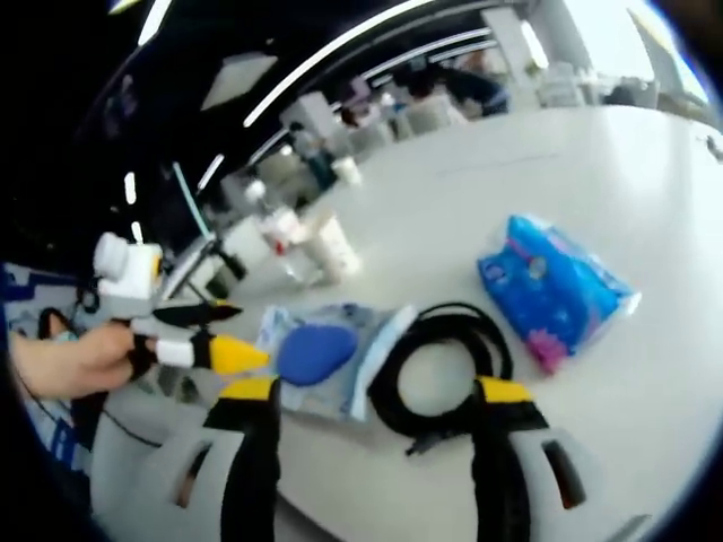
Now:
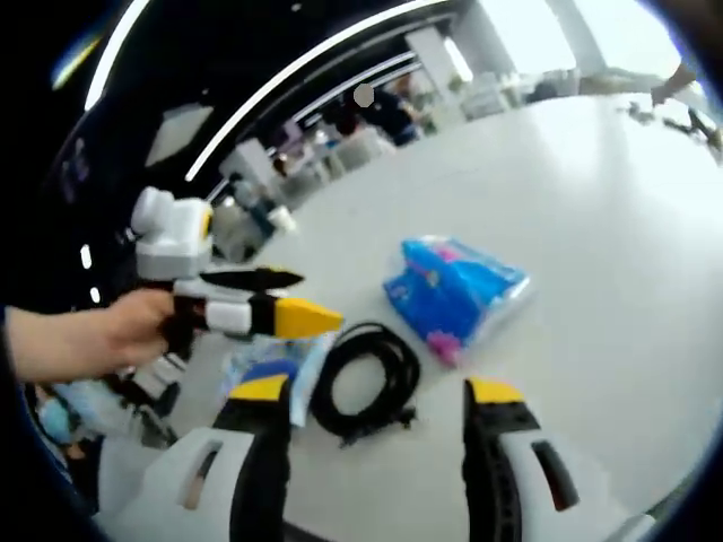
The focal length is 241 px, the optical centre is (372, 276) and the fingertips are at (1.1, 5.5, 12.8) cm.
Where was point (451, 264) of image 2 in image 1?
[563, 256]
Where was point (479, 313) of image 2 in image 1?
[588, 319]
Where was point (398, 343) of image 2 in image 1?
[489, 334]
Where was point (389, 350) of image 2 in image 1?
[478, 341]
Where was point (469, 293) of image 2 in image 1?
[582, 294]
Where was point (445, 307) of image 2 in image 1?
[550, 304]
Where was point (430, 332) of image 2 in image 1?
[534, 330]
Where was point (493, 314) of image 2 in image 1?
[604, 324]
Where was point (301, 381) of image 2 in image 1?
[369, 360]
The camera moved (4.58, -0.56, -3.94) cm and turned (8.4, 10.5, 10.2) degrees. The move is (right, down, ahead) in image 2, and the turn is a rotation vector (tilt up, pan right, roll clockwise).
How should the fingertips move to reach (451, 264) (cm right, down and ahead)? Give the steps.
Same point in image 1: (563, 256)
Lens distortion: too large to triangulate
Depth by eye ~ 20.4 cm
Right of the camera ~ 6.9 cm
Down from the camera ~ -1.0 cm
Offset = (right, down, depth) - fingertips = (6.9, -1.0, 20.4) - (1.1, 5.5, 12.8) = (5.8, -6.5, 7.6) cm
Would closing now pinch that exact spot? no
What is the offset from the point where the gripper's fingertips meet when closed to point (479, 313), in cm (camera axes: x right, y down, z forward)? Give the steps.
Same point in image 1: (588, 319)
Lens distortion: too large to triangulate
Depth by eye ~ 16.3 cm
Right of the camera ~ 7.8 cm
Down from the camera ~ 2.7 cm
Offset = (right, down, depth) - fingertips = (7.8, 2.7, 16.3) - (1.1, 5.5, 12.8) = (6.7, -2.8, 3.5) cm
Would closing now pinch that exact spot? no
